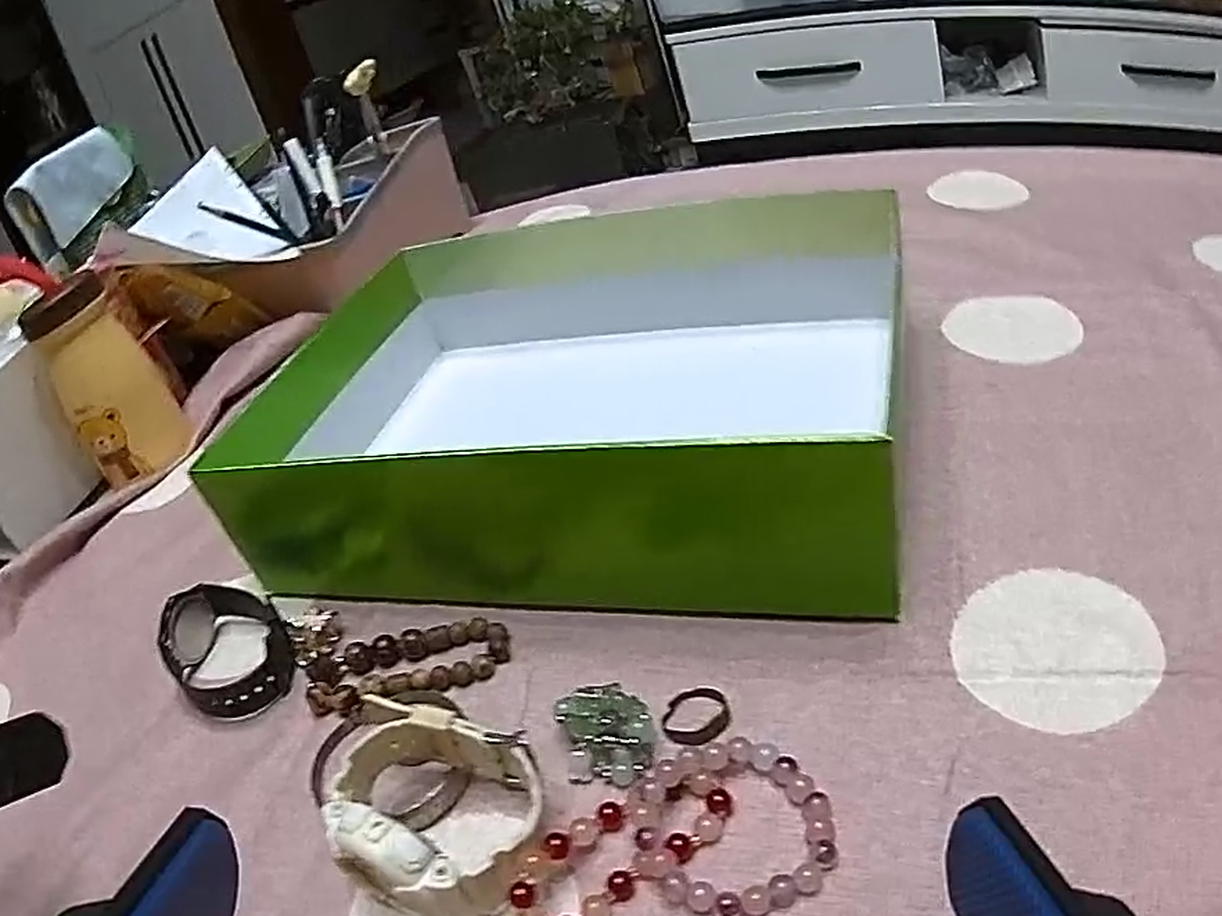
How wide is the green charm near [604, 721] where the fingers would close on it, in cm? 2.6 centimetres
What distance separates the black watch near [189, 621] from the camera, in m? 0.348 metres
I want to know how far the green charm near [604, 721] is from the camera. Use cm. 26.1 centimetres
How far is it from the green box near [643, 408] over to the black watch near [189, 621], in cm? 23.1 centimetres
